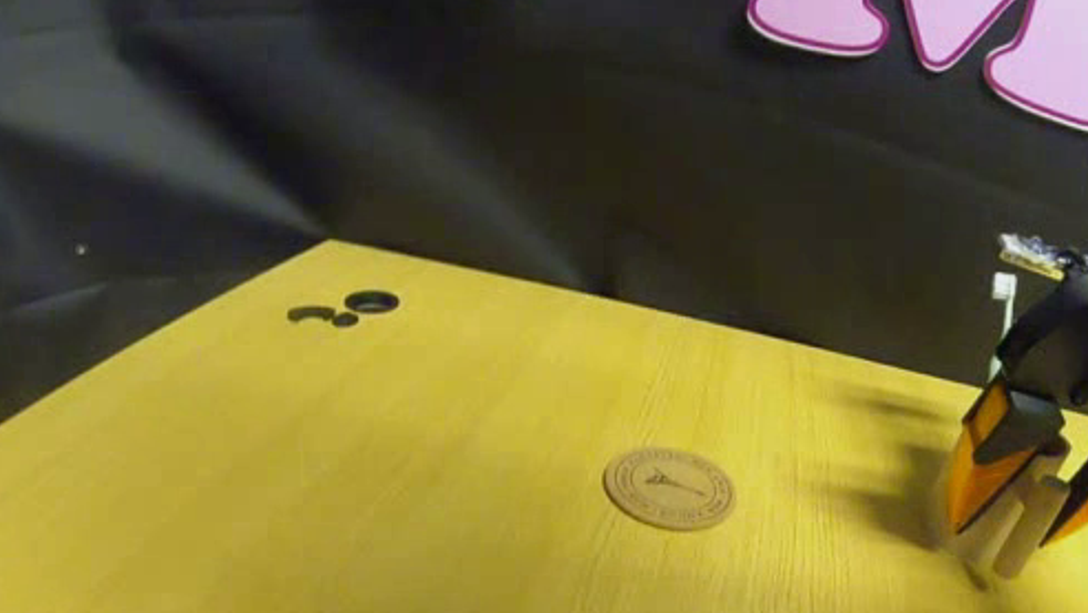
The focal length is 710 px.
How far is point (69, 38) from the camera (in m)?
0.50
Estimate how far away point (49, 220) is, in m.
0.56
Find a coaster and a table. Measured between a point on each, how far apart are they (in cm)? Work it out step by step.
Coaster: at (671, 487), depth ≈ 46.9 cm
Table: at (443, 538), depth ≈ 38.7 cm
Difference across the image ≈ 13.7 cm
Depth difference = 46.9 − 38.7 = 8.2 cm
Distance = √(difference across the image² + depth difference²) = √(13.7² + 8.2²) = 16.0 cm
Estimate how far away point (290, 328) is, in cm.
57.5
